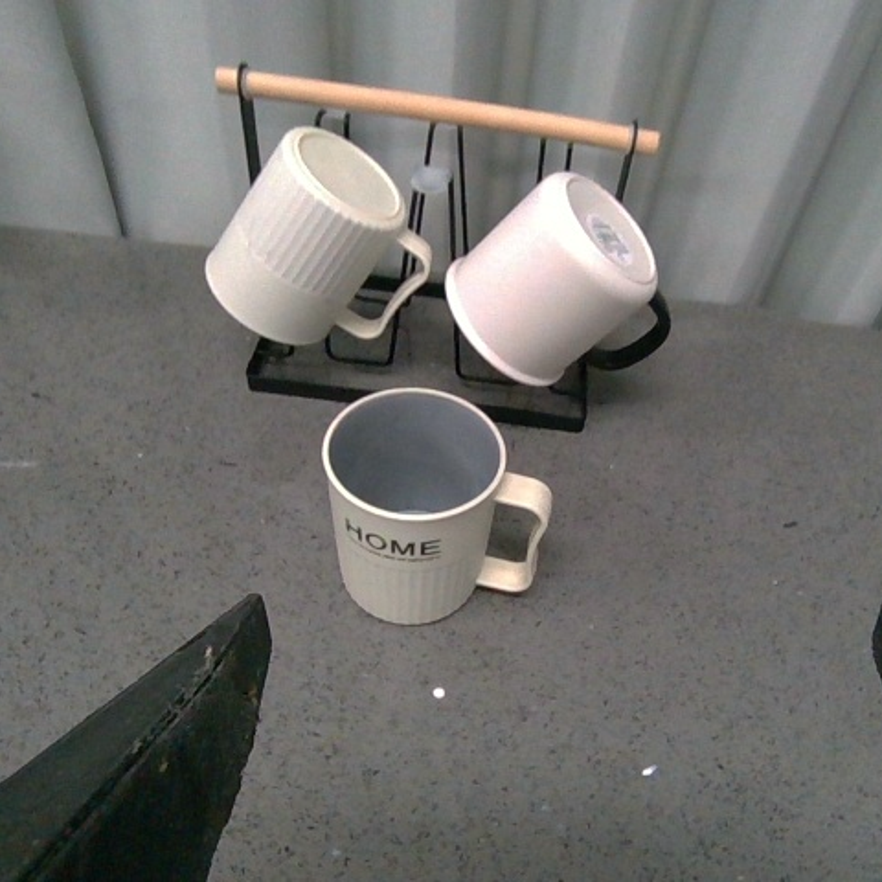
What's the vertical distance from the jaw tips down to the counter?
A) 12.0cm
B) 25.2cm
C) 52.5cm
B
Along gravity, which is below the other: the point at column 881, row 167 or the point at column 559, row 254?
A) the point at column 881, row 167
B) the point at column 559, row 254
A
